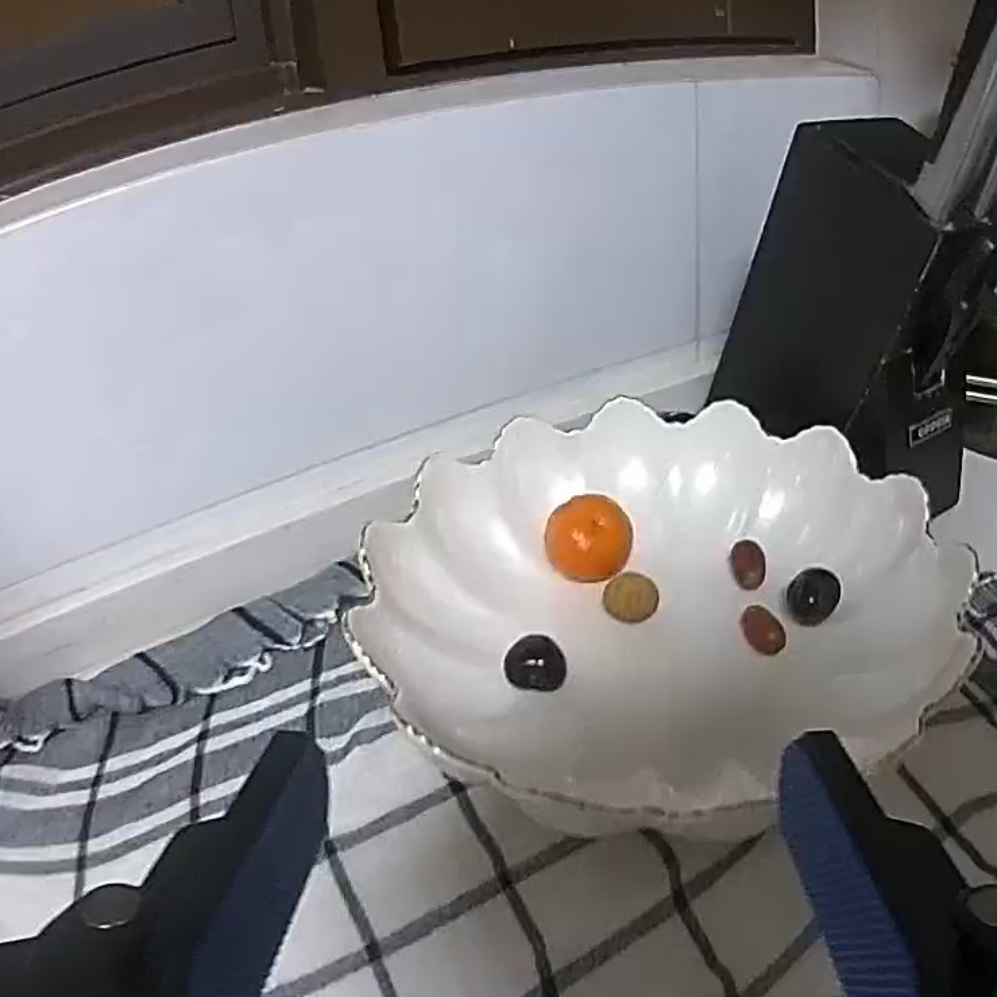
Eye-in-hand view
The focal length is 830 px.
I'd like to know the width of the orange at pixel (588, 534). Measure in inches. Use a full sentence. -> A grasp on the orange at pixel (588, 534) requires a jaw opening of about 1.8 in.
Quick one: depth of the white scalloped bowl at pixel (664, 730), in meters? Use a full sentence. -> The camera sees the white scalloped bowl at pixel (664, 730) at a depth of 0.364 m.
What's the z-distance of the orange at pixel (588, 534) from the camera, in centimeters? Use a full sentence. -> From the lens, the orange at pixel (588, 534) is about 42.9 cm away.
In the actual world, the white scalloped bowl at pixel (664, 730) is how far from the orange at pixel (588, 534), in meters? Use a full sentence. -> In the real scene, the white scalloped bowl at pixel (664, 730) and the orange at pixel (588, 534) are separated by 0.114 m, point to point.
